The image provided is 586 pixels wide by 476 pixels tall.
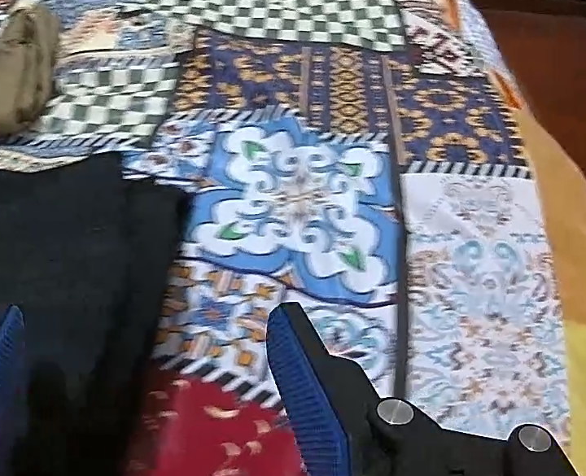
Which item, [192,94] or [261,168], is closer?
[261,168]

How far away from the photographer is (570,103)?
4.121 ft

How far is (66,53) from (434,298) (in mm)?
370

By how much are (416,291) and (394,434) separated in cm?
20.6

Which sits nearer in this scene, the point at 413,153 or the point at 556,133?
the point at 413,153

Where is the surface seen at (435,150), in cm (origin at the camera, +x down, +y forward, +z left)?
(-5.8, 34.0, -10.2)

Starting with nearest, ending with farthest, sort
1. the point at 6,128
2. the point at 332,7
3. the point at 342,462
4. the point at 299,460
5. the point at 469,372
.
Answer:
the point at 342,462
the point at 299,460
the point at 469,372
the point at 6,128
the point at 332,7

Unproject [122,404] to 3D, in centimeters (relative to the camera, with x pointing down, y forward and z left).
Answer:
(6.5, 17.8, 6.2)

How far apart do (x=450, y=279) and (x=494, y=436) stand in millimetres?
94

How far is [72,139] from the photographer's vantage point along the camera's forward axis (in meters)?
0.344

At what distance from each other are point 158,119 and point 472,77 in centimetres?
27.1

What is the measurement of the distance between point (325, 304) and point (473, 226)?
110mm

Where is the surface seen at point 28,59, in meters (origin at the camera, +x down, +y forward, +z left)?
(-0.154, 0.369, 0.221)

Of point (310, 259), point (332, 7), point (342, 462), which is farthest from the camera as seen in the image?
point (332, 7)

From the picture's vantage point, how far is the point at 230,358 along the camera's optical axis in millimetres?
232

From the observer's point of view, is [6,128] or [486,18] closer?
[6,128]

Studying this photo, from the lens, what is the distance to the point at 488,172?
1.074 ft

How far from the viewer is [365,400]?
8.8cm

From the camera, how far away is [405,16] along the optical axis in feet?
1.501

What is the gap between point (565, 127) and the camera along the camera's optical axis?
1.198m

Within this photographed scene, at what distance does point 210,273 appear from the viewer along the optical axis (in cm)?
26.8

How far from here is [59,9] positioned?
17.62 inches

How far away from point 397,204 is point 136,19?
284 mm
